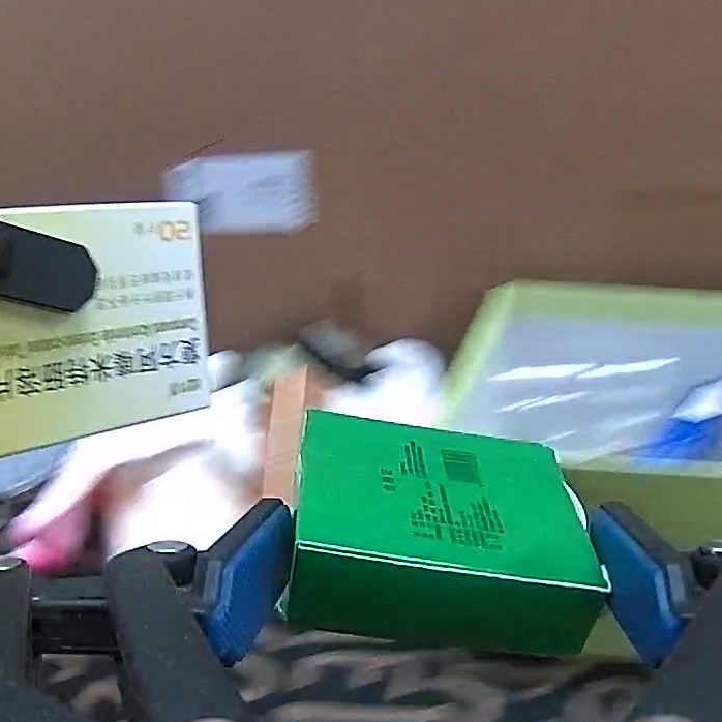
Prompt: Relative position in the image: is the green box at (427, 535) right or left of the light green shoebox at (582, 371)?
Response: left

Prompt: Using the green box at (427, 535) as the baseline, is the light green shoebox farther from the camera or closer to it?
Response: farther

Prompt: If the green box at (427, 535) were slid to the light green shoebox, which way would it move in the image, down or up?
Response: up

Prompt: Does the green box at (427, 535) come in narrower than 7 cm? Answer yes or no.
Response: yes

